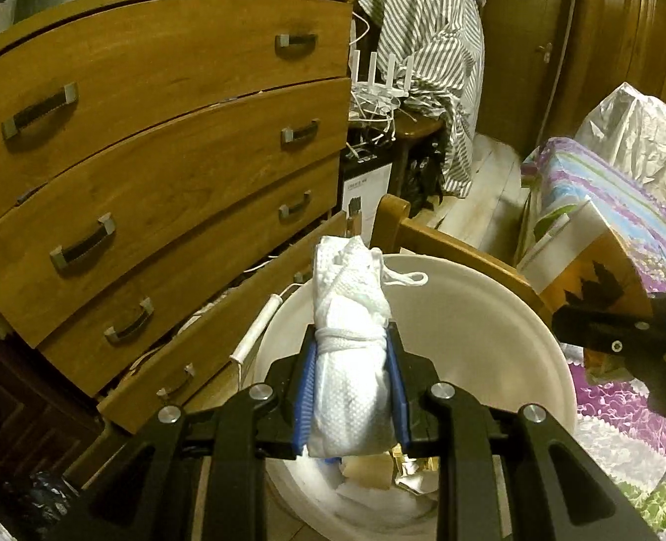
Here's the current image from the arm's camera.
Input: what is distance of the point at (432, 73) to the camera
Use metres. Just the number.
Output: 0.960
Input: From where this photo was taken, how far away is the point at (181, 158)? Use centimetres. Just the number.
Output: 38.6
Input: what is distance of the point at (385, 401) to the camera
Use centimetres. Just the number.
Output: 8.7
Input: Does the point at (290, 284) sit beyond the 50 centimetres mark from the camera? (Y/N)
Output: Y
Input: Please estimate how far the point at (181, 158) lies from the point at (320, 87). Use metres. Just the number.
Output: 0.323
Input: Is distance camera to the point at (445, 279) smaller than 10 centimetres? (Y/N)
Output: N
